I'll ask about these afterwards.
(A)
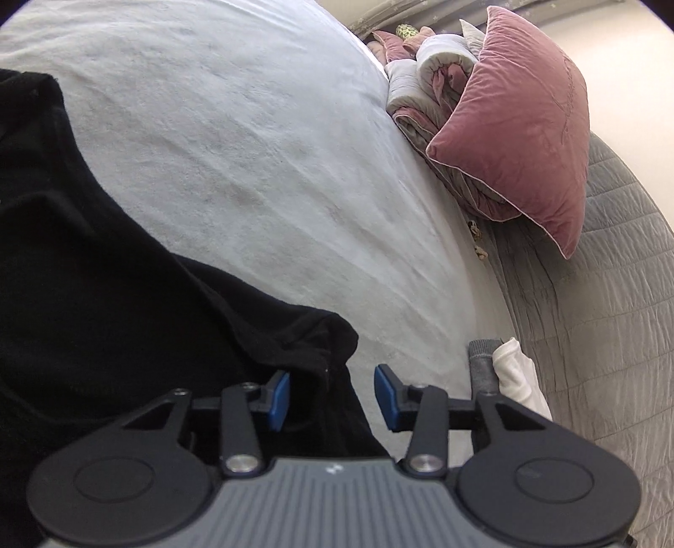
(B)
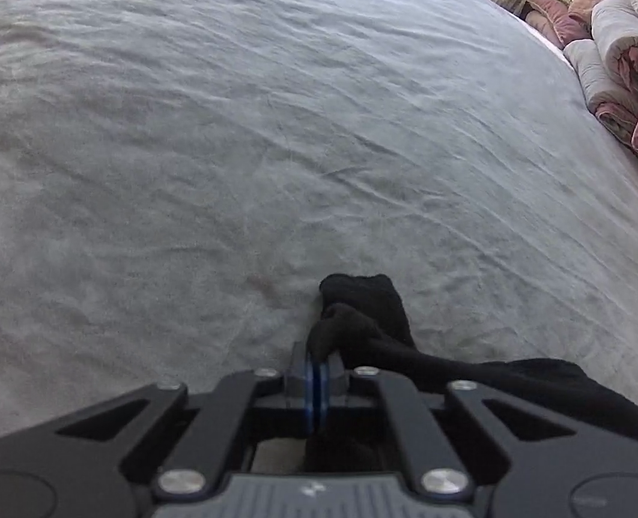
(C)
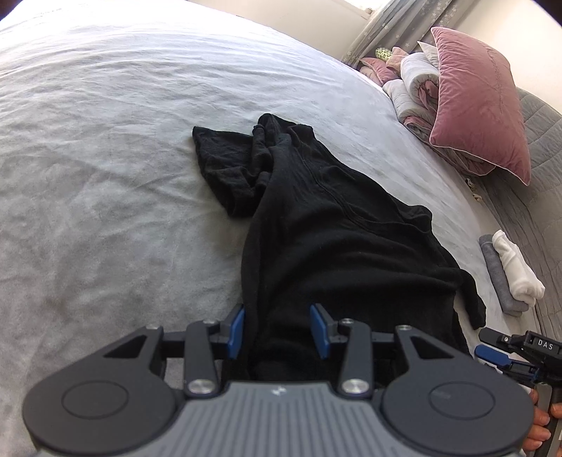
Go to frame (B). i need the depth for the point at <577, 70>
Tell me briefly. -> 114.0 centimetres.
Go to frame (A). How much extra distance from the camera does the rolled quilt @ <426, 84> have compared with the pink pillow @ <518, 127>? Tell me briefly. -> Roughly 13.9 centimetres.
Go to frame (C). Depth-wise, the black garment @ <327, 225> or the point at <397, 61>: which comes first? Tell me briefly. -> The black garment @ <327, 225> is closest.
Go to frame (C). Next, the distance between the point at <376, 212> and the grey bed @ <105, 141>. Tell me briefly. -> 32.4 centimetres or so.
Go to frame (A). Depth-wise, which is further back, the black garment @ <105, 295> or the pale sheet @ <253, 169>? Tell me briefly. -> The pale sheet is more distant.
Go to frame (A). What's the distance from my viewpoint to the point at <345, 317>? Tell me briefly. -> Somewhere near 22.8 centimetres.
